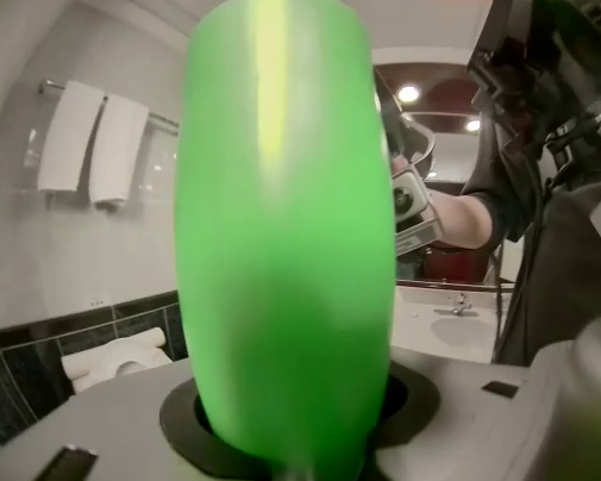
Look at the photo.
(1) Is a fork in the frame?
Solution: nope
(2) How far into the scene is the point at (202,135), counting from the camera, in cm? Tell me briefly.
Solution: Its depth is about 4.3 centimeters.
